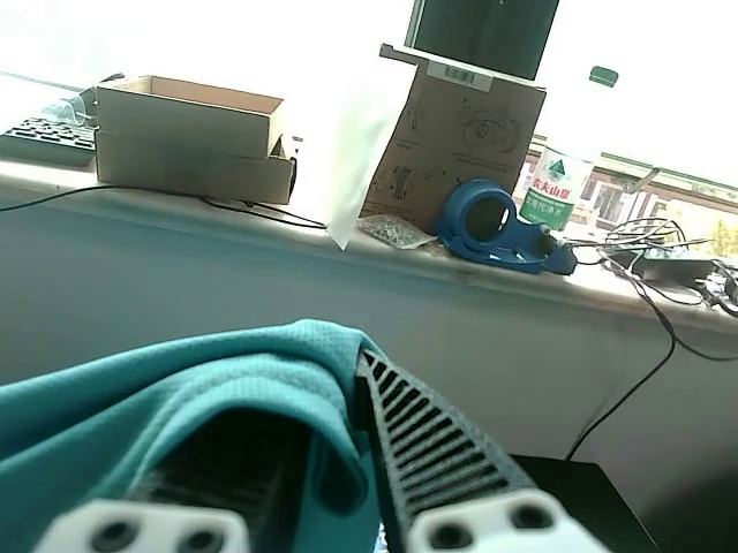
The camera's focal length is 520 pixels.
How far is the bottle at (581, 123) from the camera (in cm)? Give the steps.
Physical size ~ 18.0 cm
Edge pixels: (544, 222), (602, 68)
Size in the image = sqrt((602 - 544)**2 + (222 - 68)**2) = 165 px
Depth = focal length * physical size / size in the image = 520 * 18.0 / 165 = 56.7 cm
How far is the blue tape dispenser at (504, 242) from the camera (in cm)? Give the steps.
Physical size ~ 13.1 cm
Edge pixels: (450, 197), (539, 272)
Size in the image = sqrt((539 - 450)**2 + (272 - 197)**2) = 116 px
Depth = focal length * physical size / size in the image = 520 * 13.1 / 116 = 58.7 cm
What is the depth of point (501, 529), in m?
0.07
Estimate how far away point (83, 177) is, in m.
0.53
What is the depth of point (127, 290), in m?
0.56
